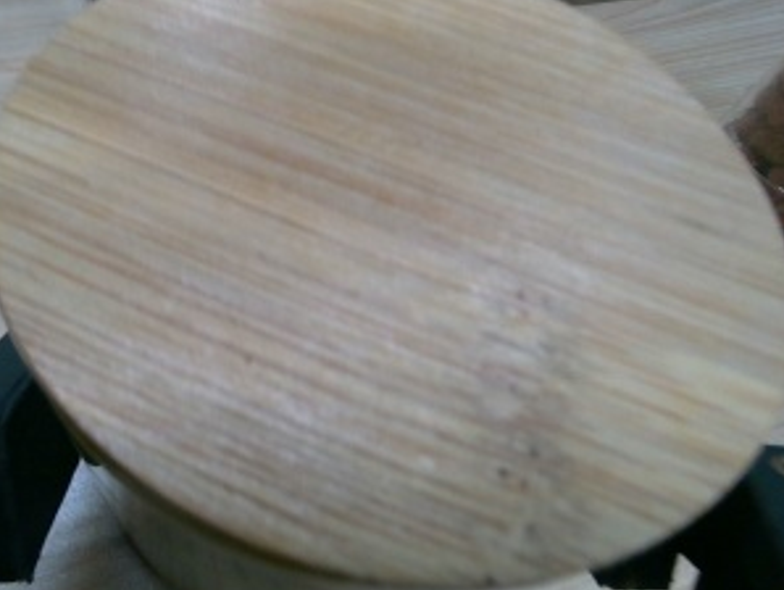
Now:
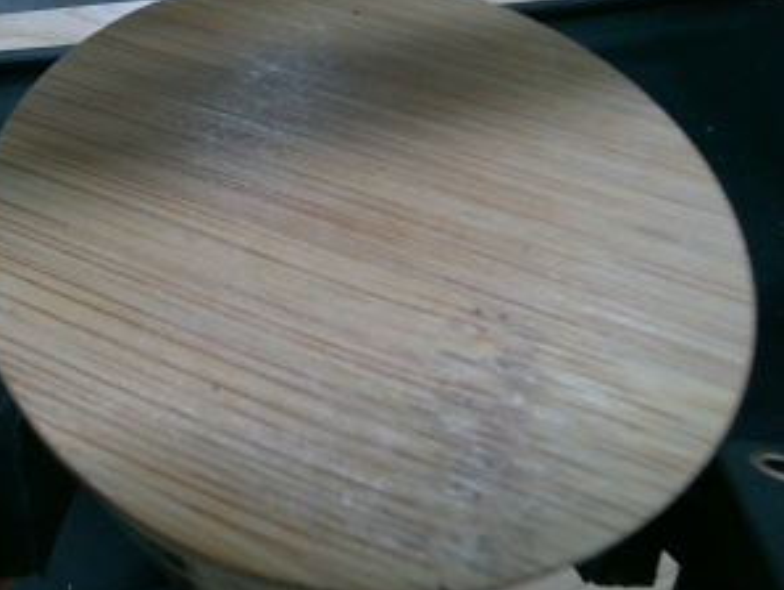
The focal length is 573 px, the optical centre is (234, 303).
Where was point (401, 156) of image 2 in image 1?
moved
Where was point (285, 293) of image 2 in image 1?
moved
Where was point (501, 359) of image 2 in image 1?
moved
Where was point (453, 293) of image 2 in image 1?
moved
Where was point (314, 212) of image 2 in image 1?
moved
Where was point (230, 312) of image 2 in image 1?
moved
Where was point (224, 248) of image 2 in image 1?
moved
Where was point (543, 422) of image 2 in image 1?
moved
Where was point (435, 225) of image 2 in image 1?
moved
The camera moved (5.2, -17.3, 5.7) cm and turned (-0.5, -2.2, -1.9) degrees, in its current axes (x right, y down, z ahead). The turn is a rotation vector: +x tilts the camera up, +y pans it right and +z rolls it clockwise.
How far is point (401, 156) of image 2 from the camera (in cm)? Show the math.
In image 1: it moved, so can't triangulate
Depth by eye ≈ 7.2 cm
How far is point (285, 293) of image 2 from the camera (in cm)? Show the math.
In image 1: it moved, so can't triangulate
Depth by eye ≈ 6.3 cm
